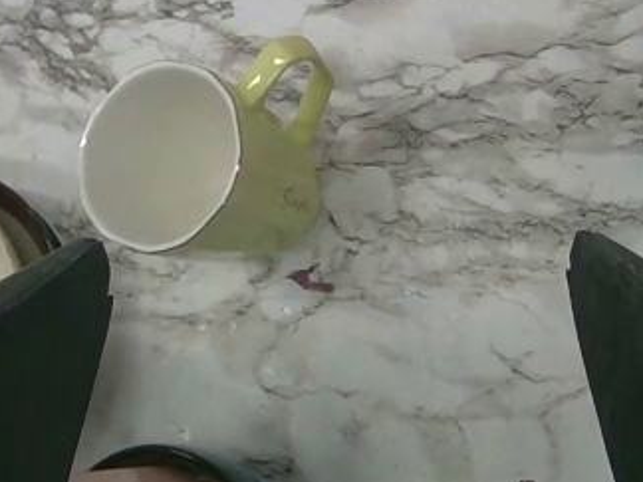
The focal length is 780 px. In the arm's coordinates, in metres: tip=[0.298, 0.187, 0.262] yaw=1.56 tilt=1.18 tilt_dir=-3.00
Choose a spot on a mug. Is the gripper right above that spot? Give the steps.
Mug: at (189, 165)
Spot straight below the gripper: (535, 326)
Gap right in the picture ≈ -0.147 m
Gap up in the picture ≈ 0.075 m
Picture right, in the arm's axes = (cos(yaw), sin(yaw)) = (cos(1.56), sin(1.56)) = (0.011, 1.000)
Picture up, in the arm's axes = (-sin(yaw), cos(yaw)) = (-1.000, 0.011)
Move = gap right × picture right + gap up × picture up = -0.147 × (0.011, 1.000) + 0.075 × (-1.000, 0.011) = (-0.077, -0.146) m
New position = tip + move = (0.298, 0.187) + (-0.077, -0.146) = (0.221, 0.041) m
Length of the move = √((-0.077)² + (-0.146)²) = 0.165 m
Lined up (within 0.02 m)? 0.165 ≥ 0.02, so no
